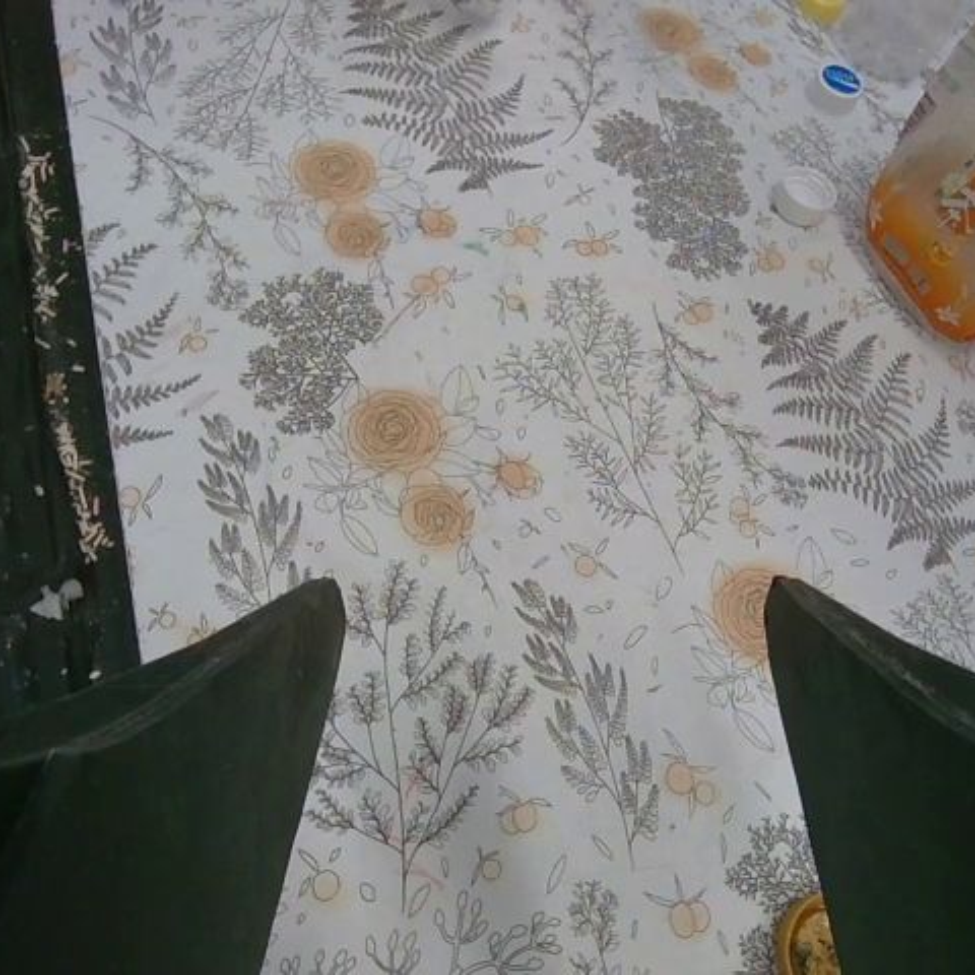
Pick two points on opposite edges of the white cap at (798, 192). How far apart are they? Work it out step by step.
True size ≈ 3.1 cm
Edges: (780, 179), (826, 213)
Apparent size = sqrt((826 - 780)^2 + (213 - 179)^2) = 57 px
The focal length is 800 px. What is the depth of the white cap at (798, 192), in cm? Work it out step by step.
Distance from the camera = focal length * true size / apparent size = 800 * 3.1 / 57 = 43.5 cm
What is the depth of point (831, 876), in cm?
11.6
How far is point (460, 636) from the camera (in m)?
0.305
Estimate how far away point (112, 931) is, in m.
0.076
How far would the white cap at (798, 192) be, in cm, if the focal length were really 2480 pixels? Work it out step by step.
Distance from the camera = focal length * true size / apparent size = 2480 * 3.1 / 57 = 134.9 cm
